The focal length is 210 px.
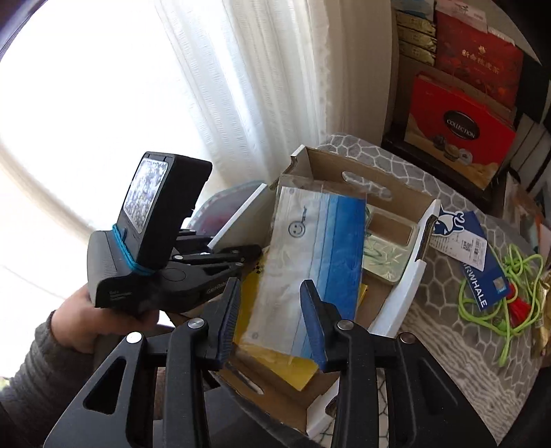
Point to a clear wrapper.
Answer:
[317, 262]

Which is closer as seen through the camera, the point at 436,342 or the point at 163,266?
the point at 163,266

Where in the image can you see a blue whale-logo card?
[472,255]

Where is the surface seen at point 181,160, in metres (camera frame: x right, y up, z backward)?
(-0.050, 0.039, -0.109)

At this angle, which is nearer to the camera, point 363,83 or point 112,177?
point 112,177

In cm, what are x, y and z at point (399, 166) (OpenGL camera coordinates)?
(19.8, 9.5, -26.9)

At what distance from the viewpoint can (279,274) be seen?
0.216 m

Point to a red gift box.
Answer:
[458, 131]

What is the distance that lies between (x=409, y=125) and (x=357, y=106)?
0.691 feet

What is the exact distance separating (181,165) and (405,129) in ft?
2.174

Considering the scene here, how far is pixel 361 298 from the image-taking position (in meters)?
0.186

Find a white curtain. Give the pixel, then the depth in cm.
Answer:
(262,86), 33.3 cm

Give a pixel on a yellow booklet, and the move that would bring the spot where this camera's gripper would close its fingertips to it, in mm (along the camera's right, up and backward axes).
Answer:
(276,362), offset (5, -95, -51)

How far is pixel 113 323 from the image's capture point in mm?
108

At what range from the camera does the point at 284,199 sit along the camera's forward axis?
23.3 centimetres

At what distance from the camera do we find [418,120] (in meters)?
0.434

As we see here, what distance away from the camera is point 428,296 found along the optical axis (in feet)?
0.578

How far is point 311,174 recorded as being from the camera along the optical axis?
0.917ft

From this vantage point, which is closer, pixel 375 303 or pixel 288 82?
pixel 375 303

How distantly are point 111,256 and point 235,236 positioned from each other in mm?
126

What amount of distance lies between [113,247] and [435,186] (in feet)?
1.255

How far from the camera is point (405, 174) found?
0.855 feet

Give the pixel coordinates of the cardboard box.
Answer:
[406, 293]
